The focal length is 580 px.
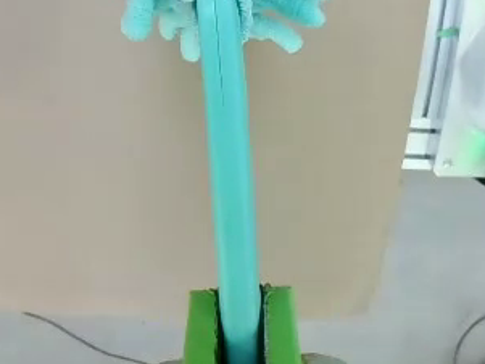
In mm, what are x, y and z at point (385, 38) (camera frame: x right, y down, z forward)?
(104, -103, 406)

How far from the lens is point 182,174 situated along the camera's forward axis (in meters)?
0.44

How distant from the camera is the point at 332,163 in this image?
1.465 feet

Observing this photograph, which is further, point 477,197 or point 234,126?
point 477,197

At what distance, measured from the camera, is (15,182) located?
42.7cm

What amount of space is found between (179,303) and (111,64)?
8.35 inches

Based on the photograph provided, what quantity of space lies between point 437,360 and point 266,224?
4.957 ft

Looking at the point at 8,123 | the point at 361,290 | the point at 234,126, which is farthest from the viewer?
the point at 361,290

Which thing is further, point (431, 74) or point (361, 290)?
point (431, 74)

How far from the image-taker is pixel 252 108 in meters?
0.42

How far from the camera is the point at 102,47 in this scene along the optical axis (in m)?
0.39

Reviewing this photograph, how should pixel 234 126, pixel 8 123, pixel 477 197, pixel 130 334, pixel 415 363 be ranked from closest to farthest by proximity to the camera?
pixel 234 126 < pixel 8 123 < pixel 477 197 < pixel 130 334 < pixel 415 363

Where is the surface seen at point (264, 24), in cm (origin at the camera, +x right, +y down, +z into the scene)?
(0.6, -4.1, 14.8)

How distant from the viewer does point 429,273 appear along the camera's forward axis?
1588 mm

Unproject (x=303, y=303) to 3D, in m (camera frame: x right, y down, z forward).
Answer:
(0.054, 0.106, 0.505)

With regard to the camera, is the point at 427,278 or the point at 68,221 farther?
the point at 427,278

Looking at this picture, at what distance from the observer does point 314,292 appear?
19.69 inches

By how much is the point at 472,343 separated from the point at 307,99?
1589mm

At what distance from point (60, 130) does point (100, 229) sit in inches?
3.42

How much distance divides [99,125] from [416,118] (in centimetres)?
33.6

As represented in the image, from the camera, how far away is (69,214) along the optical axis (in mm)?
443

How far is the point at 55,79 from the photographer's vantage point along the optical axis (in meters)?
0.39

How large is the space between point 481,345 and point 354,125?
5.183 feet
